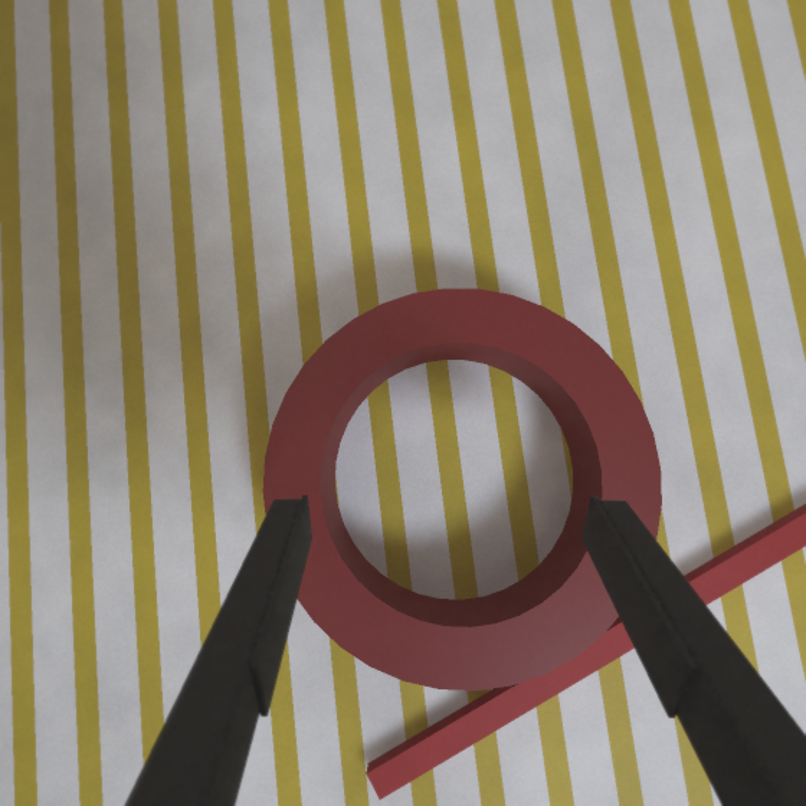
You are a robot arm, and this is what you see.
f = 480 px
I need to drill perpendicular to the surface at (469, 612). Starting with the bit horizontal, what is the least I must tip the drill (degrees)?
0
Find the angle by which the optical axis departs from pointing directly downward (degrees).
6
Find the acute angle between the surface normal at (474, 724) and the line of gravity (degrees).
0
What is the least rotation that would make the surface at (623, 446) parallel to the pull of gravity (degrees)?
90
